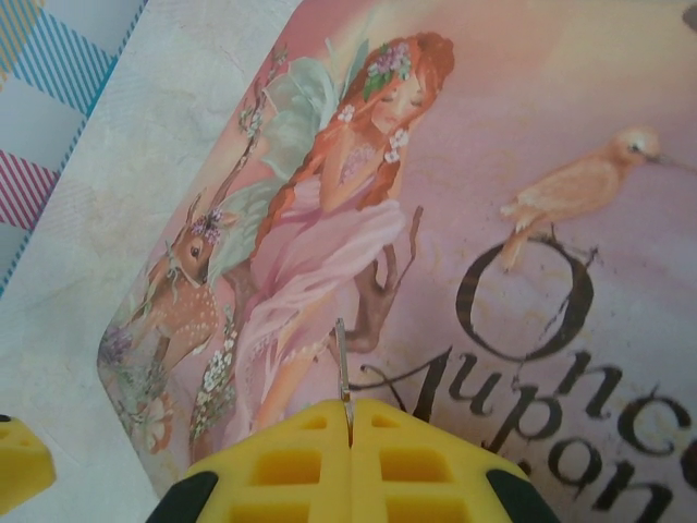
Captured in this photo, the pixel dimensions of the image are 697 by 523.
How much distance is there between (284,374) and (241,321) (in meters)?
0.025

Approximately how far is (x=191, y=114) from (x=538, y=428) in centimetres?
37.5

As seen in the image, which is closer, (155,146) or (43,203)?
(155,146)

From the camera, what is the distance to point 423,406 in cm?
9.4

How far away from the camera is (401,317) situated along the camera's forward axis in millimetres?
103

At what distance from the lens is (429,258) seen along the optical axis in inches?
4.01

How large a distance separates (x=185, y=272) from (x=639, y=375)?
0.138 metres

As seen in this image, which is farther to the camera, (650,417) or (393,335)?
(393,335)

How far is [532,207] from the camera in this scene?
9.0 cm

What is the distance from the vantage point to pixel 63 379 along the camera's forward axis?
14.52 inches

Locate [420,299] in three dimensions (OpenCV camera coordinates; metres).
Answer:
(0.018, 0.008, 0.101)

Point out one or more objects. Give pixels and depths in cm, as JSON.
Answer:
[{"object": "key", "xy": [342, 371], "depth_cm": 10.6}, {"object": "tin", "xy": [523, 163], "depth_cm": 9.4}]

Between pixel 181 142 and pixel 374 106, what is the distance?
291 mm

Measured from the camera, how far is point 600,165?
8.5 cm

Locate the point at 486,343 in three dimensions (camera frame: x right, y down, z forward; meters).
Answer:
(0.030, 0.017, 0.089)

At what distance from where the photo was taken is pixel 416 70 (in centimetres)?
11.7

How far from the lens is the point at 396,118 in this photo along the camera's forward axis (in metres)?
0.117

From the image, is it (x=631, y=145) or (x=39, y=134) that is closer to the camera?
(x=631, y=145)
